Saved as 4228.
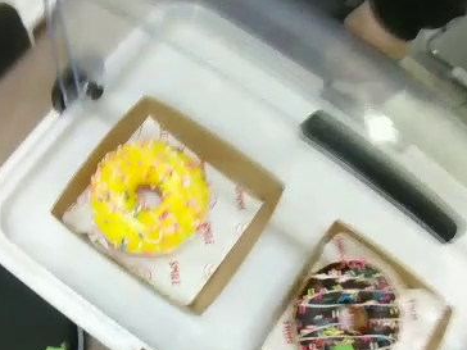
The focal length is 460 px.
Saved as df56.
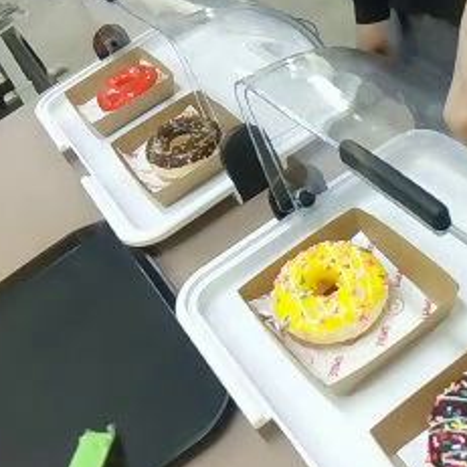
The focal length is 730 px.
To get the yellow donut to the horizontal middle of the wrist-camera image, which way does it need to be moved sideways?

Left

